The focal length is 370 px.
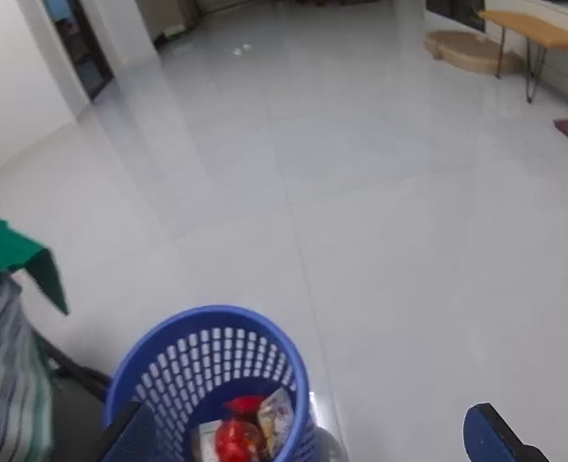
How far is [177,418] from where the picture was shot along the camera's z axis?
491 millimetres

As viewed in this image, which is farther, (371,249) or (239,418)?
(371,249)

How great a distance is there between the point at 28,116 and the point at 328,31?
2.220m

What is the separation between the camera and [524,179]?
866 millimetres

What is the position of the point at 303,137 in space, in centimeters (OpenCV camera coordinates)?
(6.3, -32.1, 123.0)

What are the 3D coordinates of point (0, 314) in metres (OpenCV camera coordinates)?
(-0.317, 0.073, 0.314)

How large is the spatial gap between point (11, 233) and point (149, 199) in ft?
2.624

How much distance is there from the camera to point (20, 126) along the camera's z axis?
2.192 meters

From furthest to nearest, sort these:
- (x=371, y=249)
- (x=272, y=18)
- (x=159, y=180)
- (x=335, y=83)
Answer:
(x=272, y=18) → (x=335, y=83) → (x=159, y=180) → (x=371, y=249)

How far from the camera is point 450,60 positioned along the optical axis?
154.5 cm

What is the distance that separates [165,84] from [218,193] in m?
1.570

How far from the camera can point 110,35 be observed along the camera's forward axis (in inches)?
119.33

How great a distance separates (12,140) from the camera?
222.8 centimetres

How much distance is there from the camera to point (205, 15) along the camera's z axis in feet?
15.182

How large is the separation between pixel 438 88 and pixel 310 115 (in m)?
0.546

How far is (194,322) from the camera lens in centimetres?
46.3

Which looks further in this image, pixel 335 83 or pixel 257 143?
pixel 335 83

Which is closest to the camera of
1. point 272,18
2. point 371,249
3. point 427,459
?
point 427,459

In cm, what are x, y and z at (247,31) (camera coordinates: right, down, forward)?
(-33.9, -179.1, 293.3)

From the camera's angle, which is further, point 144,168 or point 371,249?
point 144,168

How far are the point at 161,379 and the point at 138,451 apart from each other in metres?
0.423

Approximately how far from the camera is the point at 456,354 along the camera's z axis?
57.8 centimetres

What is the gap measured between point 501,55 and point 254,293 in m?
1.526
